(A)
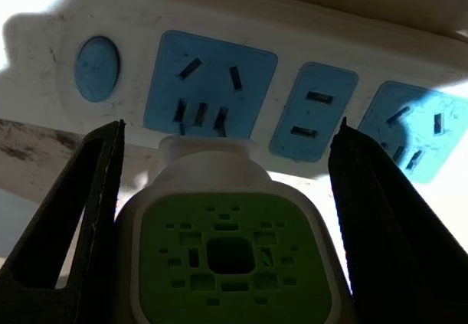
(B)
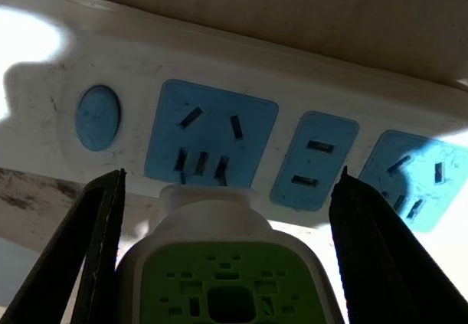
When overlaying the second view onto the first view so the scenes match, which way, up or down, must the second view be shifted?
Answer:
Up
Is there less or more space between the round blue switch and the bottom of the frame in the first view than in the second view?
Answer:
More
